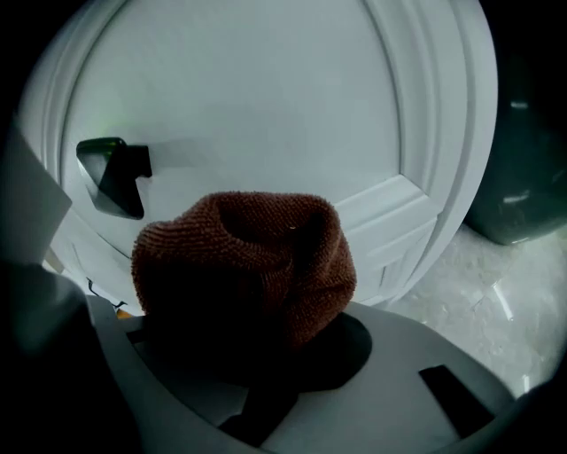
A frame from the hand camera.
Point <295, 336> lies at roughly 6 centimetres from the camera.
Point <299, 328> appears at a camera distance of 6 centimetres.
